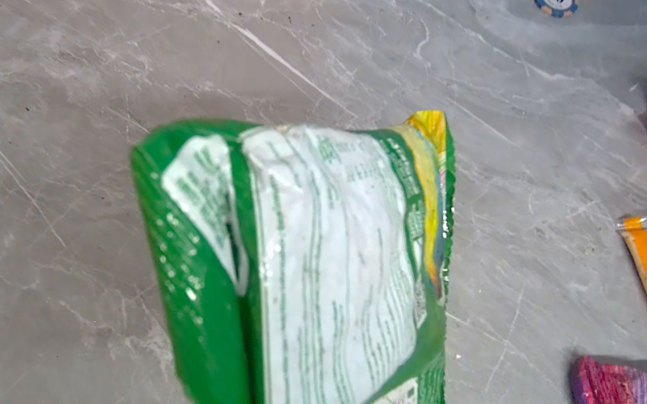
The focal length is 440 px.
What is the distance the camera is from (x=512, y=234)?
13.77 inches

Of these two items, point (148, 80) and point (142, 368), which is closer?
point (142, 368)

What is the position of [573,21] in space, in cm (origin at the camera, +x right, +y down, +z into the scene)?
(22.2, -15.3, 44.3)

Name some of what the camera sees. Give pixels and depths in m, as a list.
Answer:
- green snack packet [330,290]: 0.086 m

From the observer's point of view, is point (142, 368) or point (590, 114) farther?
point (590, 114)

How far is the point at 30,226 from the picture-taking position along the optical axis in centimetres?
28.8

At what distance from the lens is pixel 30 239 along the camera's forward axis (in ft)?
0.94

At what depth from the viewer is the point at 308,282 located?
3.21 inches

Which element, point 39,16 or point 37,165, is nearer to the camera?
point 37,165

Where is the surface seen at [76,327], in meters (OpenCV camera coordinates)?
(-0.163, 0.077, 0.270)

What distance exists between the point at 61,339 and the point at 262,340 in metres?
0.26

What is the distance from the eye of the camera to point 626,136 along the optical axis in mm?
401

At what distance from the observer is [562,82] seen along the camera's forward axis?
413mm

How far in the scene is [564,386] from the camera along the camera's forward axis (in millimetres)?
314

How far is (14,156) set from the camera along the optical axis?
0.30m

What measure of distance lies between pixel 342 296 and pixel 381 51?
0.34 metres

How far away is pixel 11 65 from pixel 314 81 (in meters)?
0.25

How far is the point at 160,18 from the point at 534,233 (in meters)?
0.34
